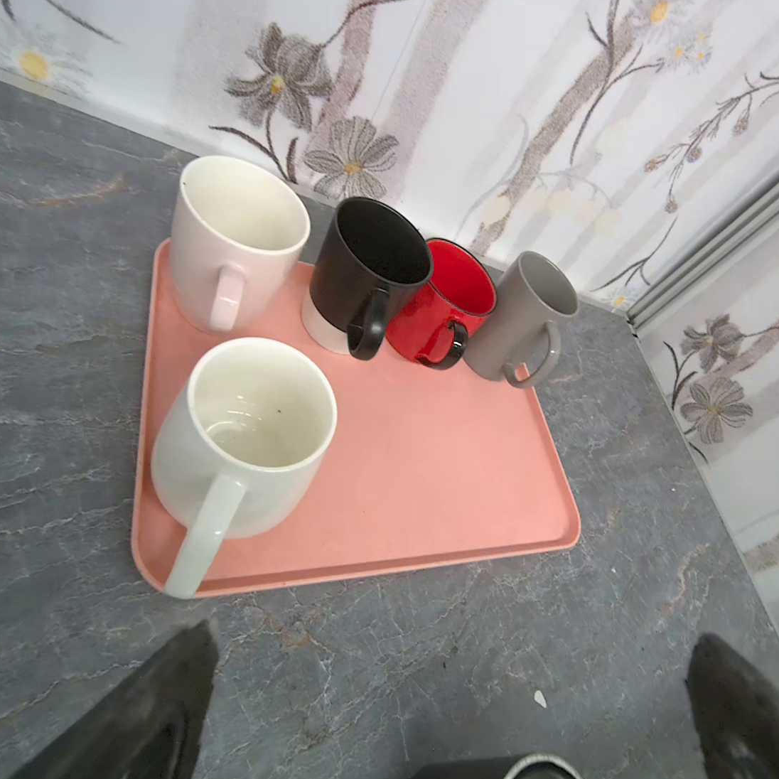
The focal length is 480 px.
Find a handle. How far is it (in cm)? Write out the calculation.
Position in the image: (204, 538)
Edge pixels: (176, 597), (232, 477)
Size in pixels = sqrt((232 - 176)^2 + (597 - 477)^2) = 132 px
Actual size ≈ 6.4 cm
Distance from the camera = focal length * actual size / size in pixels = 480 * 6.4 / 132 = 23.3 cm
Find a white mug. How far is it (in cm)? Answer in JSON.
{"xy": [242, 224], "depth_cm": 34.7}
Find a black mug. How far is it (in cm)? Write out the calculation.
Position in the image: (399, 259)
Edge pixels: (340, 352), (395, 211)
Size in pixels = sqrt((395 - 340)^2 + (352 - 211)^2) = 151 px
Actual size ≈ 12.3 cm
Distance from the camera = focal length * actual size / size in pixels = 480 * 12.3 / 151 = 39.1 cm
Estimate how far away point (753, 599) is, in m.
0.611
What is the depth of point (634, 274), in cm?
84.3
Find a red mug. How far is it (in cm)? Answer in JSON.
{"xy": [450, 307], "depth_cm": 41.3}
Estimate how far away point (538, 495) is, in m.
0.479
